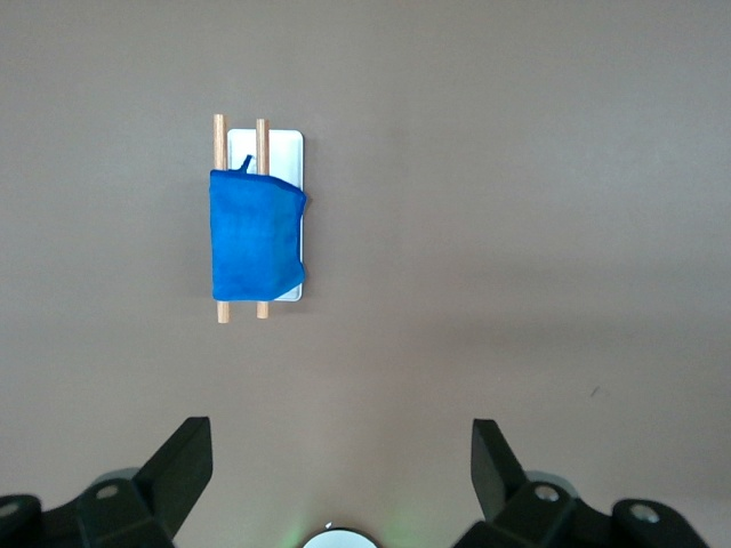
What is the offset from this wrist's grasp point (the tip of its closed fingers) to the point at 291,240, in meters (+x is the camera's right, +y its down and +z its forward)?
(-0.093, -0.114, 0.426)

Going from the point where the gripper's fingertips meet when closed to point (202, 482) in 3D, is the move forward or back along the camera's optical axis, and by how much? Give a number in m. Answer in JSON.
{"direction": "back", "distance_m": 0.022}

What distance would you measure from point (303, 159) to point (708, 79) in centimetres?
55.9

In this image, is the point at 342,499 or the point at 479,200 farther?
the point at 342,499

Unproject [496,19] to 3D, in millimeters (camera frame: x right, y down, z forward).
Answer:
(170, -347, 588)

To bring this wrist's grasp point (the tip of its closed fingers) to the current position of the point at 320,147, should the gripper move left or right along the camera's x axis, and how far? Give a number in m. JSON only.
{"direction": "left", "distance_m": 0.058}

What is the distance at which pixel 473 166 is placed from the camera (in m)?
0.618

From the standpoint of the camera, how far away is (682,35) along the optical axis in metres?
0.584

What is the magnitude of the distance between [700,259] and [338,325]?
0.529m

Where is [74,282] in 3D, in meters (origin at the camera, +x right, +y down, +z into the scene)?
(-0.444, 0.006, 0.662)

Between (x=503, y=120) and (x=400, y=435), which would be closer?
(x=503, y=120)

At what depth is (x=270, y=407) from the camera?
682 mm

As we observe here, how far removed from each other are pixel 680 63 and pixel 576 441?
21.81 inches

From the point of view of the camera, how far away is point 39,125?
628 millimetres

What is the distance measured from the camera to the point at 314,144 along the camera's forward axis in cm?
62.2

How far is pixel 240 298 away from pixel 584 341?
0.491 meters

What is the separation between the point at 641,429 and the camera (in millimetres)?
667

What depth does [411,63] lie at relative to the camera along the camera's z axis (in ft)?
1.969

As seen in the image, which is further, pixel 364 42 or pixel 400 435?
pixel 400 435

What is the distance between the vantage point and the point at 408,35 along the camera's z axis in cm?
59.5

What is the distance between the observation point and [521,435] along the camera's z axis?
675 mm

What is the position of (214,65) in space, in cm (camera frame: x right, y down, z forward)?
(-21.5, -29.6, 60.9)

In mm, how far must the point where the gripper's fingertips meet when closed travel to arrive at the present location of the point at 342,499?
611

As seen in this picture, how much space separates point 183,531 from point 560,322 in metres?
0.686

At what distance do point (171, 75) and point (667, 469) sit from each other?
36.90 inches
